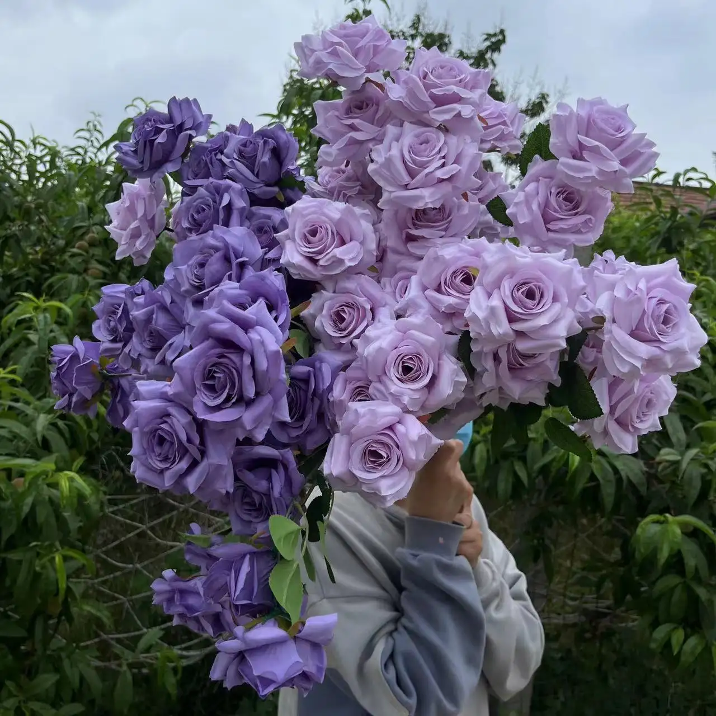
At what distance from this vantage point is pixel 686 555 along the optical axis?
134cm

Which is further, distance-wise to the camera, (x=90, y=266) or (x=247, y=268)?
(x=90, y=266)

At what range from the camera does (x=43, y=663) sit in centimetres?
143

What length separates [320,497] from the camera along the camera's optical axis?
570 mm

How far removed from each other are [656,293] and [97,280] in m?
1.38

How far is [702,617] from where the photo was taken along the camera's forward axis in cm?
140

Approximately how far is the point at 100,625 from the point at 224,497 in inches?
69.2

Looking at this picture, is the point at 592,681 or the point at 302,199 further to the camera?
the point at 592,681

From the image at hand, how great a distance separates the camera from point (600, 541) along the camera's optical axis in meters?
2.03

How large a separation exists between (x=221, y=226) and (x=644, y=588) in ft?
4.96

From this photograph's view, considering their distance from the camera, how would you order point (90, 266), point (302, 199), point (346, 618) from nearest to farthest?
point (302, 199) → point (346, 618) → point (90, 266)

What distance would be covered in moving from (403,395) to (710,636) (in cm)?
124

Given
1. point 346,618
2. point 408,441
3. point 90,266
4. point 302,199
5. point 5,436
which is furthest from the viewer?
point 90,266

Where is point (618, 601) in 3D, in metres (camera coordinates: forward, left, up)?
(1.67, -0.62, -0.58)

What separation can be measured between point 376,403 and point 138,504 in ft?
5.77

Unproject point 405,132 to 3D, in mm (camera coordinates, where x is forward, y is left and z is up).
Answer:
(583, -39, 186)

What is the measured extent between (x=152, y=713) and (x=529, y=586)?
1137mm

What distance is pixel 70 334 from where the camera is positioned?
1494 millimetres

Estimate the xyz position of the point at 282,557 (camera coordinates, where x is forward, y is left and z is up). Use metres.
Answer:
(0.49, 0.05, -0.14)

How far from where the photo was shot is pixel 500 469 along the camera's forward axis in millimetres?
1606

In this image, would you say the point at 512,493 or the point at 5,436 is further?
the point at 512,493

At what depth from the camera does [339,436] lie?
0.48 m

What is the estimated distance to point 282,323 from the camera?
489 mm
